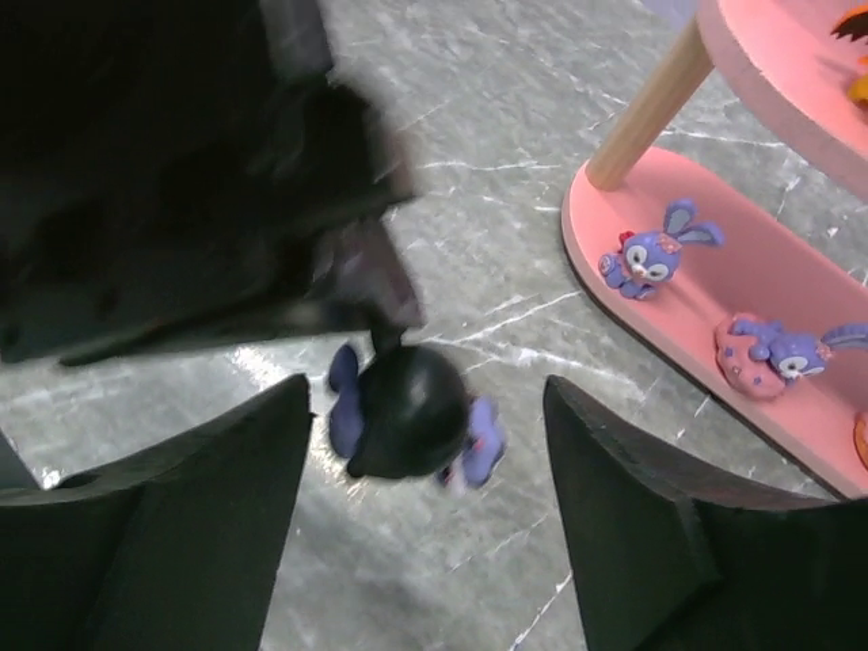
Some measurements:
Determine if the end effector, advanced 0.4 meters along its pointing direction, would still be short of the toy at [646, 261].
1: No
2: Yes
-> 1: No
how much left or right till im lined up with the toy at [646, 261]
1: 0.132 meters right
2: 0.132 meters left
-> 1: 0.132 meters right
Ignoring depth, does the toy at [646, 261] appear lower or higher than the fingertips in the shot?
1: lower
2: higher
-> 2: higher
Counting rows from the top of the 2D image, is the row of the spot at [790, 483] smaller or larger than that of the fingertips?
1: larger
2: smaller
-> 1: larger
